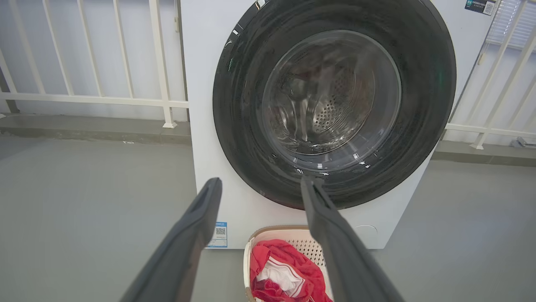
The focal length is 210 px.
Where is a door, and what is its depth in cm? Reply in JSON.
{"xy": [238, 139], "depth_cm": 41.4}
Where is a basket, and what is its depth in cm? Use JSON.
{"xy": [253, 240], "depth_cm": 50.4}
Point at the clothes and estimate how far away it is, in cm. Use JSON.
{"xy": [289, 277], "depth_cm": 43.5}
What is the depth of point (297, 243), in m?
0.569
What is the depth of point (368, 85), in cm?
43.3
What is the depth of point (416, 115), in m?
0.410
